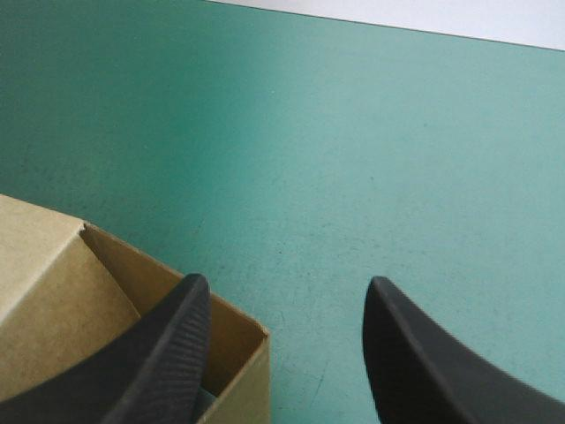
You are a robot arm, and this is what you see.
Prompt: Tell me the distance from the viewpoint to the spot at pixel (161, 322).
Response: 9.1 centimetres.

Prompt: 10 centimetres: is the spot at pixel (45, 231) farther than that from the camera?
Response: Yep.

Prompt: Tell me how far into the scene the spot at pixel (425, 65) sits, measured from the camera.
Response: 49.2 centimetres.

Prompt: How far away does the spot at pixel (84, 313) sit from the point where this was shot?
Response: 23.0 centimetres.

